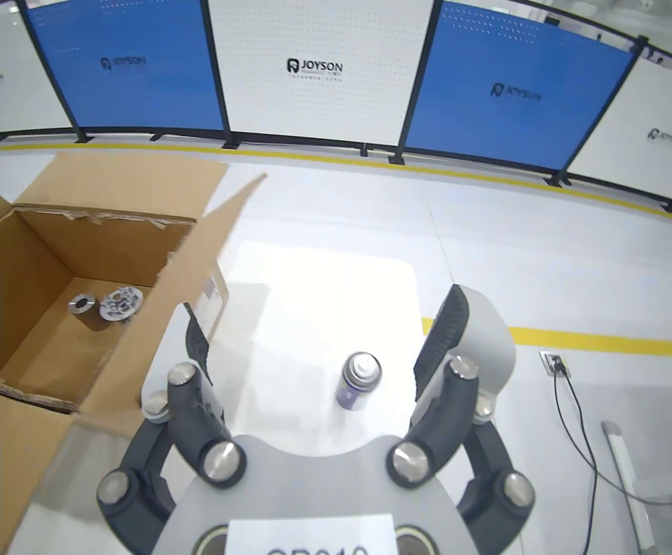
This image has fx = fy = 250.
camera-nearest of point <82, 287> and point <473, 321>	Point <473, 321>
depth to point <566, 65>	1.52 metres
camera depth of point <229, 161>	2.00 metres
